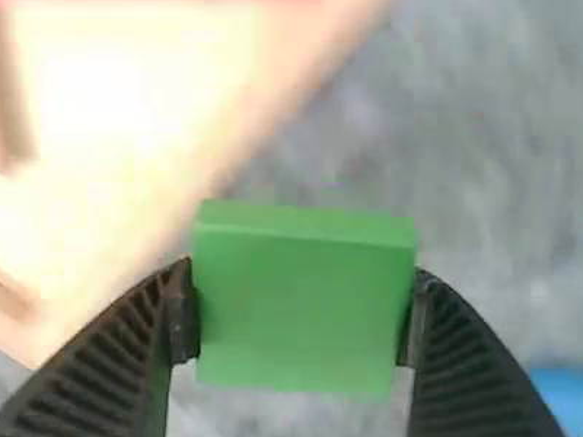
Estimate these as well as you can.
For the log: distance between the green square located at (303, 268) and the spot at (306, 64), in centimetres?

The distance is about 4.2 centimetres.

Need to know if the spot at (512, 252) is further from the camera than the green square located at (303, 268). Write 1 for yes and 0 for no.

1

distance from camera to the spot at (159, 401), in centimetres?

10.1 centimetres or so.

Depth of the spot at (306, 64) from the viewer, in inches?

Roughly 5.1 inches from the viewpoint.

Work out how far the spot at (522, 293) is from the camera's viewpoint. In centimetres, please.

16.8 centimetres from the camera.

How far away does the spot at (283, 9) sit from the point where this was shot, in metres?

It's roughly 0.127 metres from the lens.

